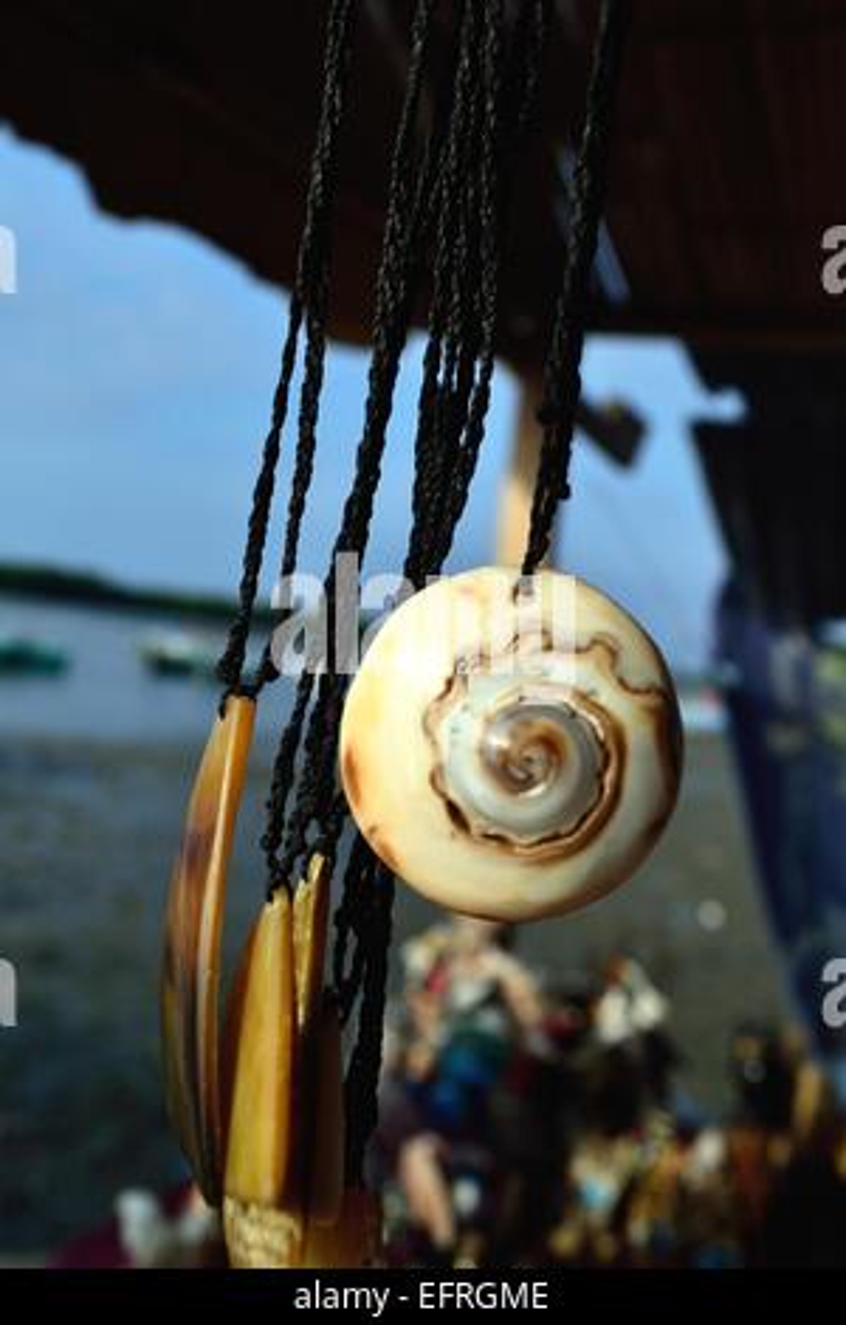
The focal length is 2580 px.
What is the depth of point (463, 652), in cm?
28.7
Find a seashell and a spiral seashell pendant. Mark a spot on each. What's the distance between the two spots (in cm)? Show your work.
Seashell: pixel (201, 945), depth ~ 30.0 cm
Spiral seashell pendant: pixel (511, 742), depth ~ 28.5 cm
Offset in the image plane ~ 4.3 cm
Depth offset = 30.0 - 28.5 = 1.5 cm
Total distance = sqrt(offset in the image plane**2 + depth offset**2) = sqrt(4.3**2 + 1.5**2) = 4.6 cm
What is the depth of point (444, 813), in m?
0.287
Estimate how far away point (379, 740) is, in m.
0.289
